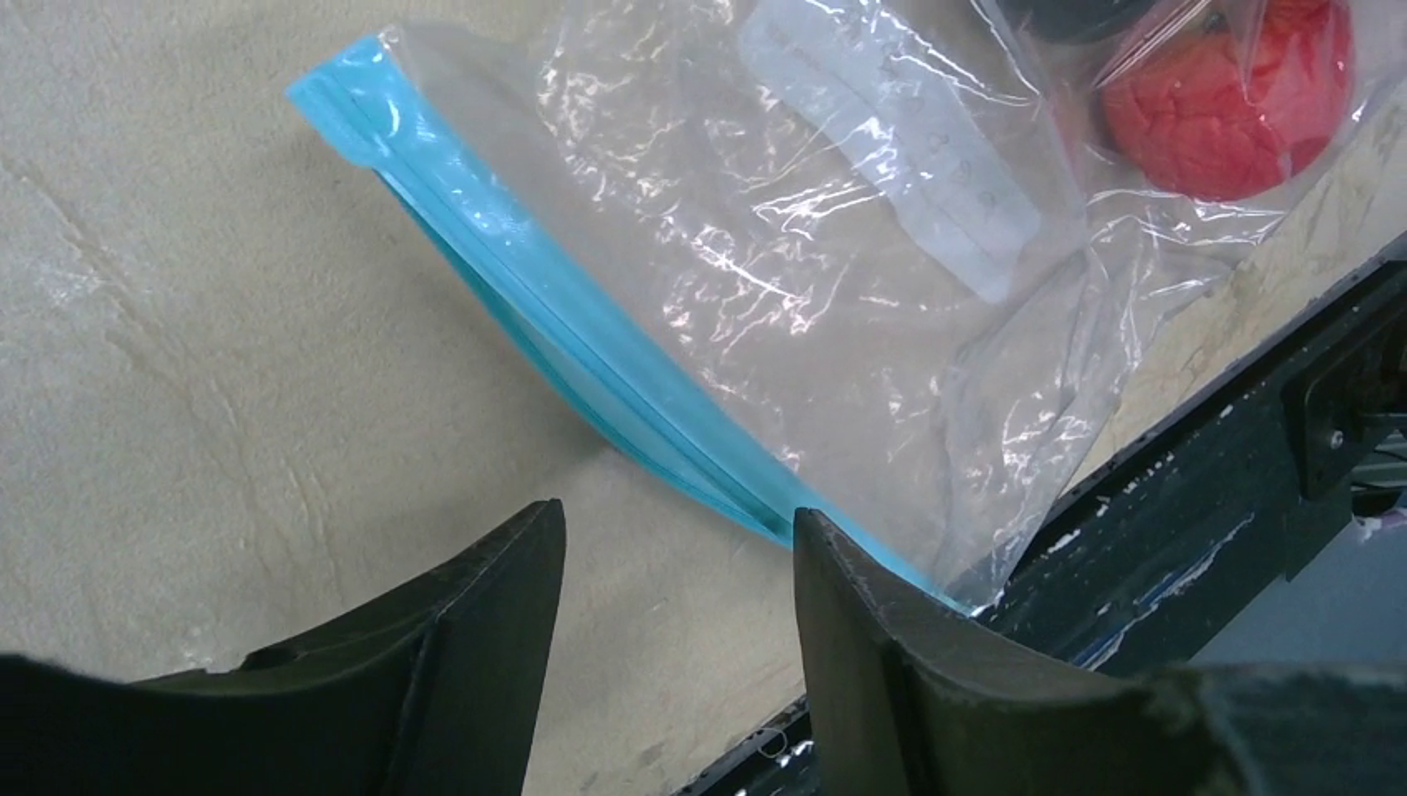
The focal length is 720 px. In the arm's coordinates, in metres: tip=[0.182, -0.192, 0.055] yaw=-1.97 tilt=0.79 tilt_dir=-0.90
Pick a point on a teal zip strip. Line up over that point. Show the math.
Teal zip strip: pixel (603, 364)
Spot straight below the gripper: (602, 464)
Offset right in the image ~ -0.011 m
Offset up in the image ~ 0.031 m
Image right, in the arm's axes = (cos(yaw), sin(yaw)) = (cos(-1.97), sin(-1.97)) = (-0.389, -0.921)
Image up, in the arm's axes = (-sin(yaw), cos(yaw)) = (0.921, -0.389)
Move = offset right * image right + offset up * image up = -0.011 * (-0.389, -0.921) + 0.031 * (0.921, -0.389) = (0.033, -0.002) m
Goal = tip + move = (0.182, -0.192) + (0.033, -0.002) = (0.215, -0.194) m
Length of the move = sqrt(0.033**2 + (-0.002)**2) = 0.033 m
Lined up before the move (within 0.02 m)? 0.033 >= 0.02, so no
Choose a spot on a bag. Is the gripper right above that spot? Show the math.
Bag: pixel (833, 224)
Spot straight below the gripper: (602, 464)
Offset right in the image ~ 0.070 m
Offset up in the image ~ 0.065 m
Image right, in the arm's axes = (cos(yaw), sin(yaw)) = (cos(-1.97), sin(-1.97)) = (-0.389, -0.921)
Image up, in the arm's axes = (-sin(yaw), cos(yaw)) = (0.921, -0.389)
Move = offset right * image right + offset up * image up = 0.070 * (-0.389, -0.921) + 0.065 * (0.921, -0.389) = (0.033, -0.090) m
Goal = tip + move = (0.182, -0.192) + (0.033, -0.090) = (0.215, -0.282) m
Length of the move = sqrt(0.033**2 + (-0.090)**2) = 0.096 m
Lined up (within 0.02 m)? 0.096 >= 0.02, so no
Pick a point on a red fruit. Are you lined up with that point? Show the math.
Red fruit: pixel (1218, 131)
Spot straight below the gripper: (602, 464)
Offset right in the image ~ 0.188 m
Offset up in the image ~ 0.098 m
Image right, in the arm's axes = (cos(yaw), sin(yaw)) = (cos(-1.97), sin(-1.97)) = (-0.389, -0.921)
Image up, in the arm's axes = (-sin(yaw), cos(yaw)) = (0.921, -0.389)
Move = offset right * image right + offset up * image up = 0.188 * (-0.389, -0.921) + 0.098 * (0.921, -0.389) = (0.017, -0.211) m
Goal = tip + move = (0.182, -0.192) + (0.017, -0.211) = (0.199, -0.403) m
Length of the move = sqrt(0.017**2 + (-0.211)**2) = 0.212 m
Lined up (within 0.02 m)? 0.212 >= 0.02, so no
